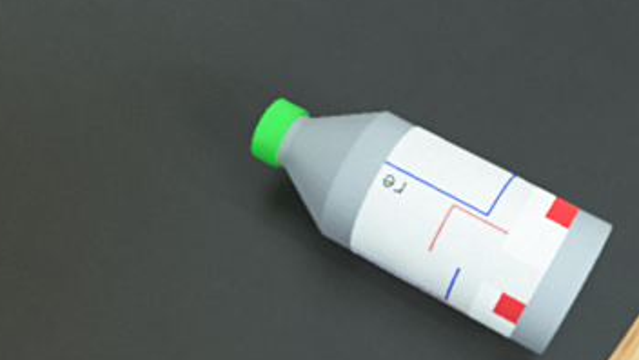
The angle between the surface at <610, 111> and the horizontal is 0°.
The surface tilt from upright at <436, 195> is 77°.
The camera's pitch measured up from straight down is 30°.
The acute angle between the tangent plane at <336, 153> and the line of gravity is 55°.
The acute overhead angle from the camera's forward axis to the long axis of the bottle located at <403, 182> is 57°.
